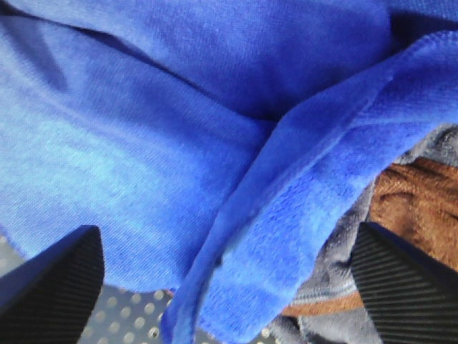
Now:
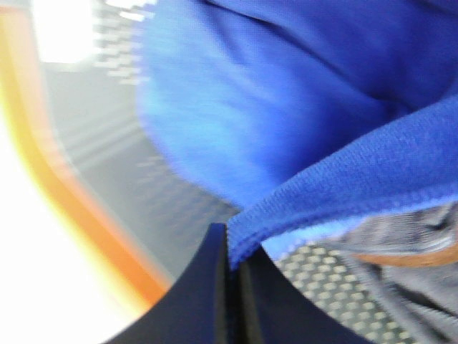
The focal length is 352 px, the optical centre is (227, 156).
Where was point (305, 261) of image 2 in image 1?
hidden
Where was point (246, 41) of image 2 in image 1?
[67, 58]
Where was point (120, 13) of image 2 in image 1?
out of view
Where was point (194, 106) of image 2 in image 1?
[27, 153]
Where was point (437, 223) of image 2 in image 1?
[346, 258]
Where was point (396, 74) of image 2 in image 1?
[267, 88]
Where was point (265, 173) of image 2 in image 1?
[139, 227]
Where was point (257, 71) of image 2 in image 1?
[91, 97]
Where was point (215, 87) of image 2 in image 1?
[46, 125]
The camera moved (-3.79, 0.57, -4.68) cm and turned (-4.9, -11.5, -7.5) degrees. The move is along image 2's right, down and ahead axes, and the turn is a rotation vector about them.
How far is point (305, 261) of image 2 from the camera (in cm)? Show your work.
In image 1: hidden, so can't triangulate
Depth ≈ 27.8 cm
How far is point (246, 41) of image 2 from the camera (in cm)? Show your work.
In image 1: (67, 58)
Lens distortion: small
With the camera's turn undone = (67, 58) rotated by (4.9, 11.5, 7.5) degrees = (158, 17)
Parallax in x = 158 - 246 = -88 px
Pixels from centre = 158 - 227 = -69 px
Depth = (focal length × move right - pixels from centre × move ahead) / parallax = (352 × (-3.79) - (-69) × (-4.68)) / (-88) = (-1334.08 - 322.92) / (-88) = -1657 / (-88) = 18.8 cm
